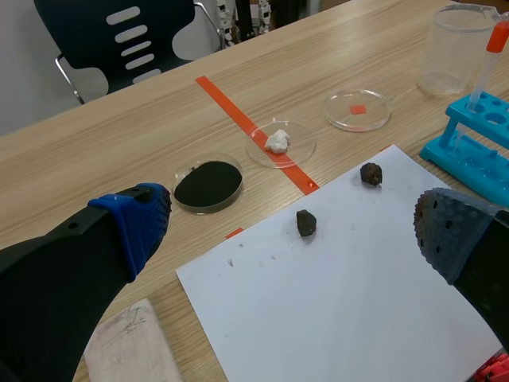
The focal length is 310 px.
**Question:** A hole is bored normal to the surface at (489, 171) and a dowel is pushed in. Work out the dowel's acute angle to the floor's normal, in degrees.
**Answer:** 5°

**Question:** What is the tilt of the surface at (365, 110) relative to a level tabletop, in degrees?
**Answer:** 0°

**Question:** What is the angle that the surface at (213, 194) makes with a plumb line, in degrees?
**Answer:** 87°

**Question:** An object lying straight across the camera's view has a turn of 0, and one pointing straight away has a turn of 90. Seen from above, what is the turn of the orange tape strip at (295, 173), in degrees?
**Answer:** 59°

